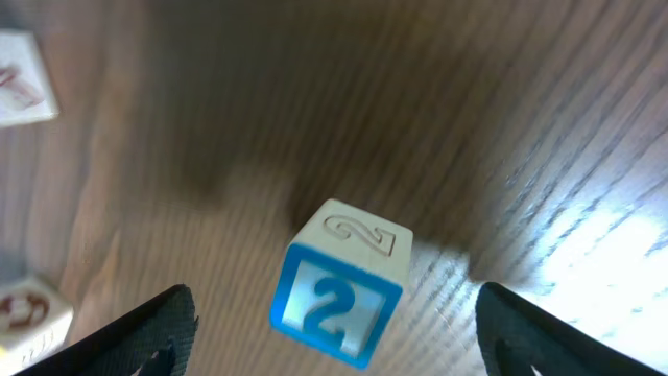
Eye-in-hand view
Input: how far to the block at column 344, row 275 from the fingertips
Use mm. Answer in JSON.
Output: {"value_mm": 22}
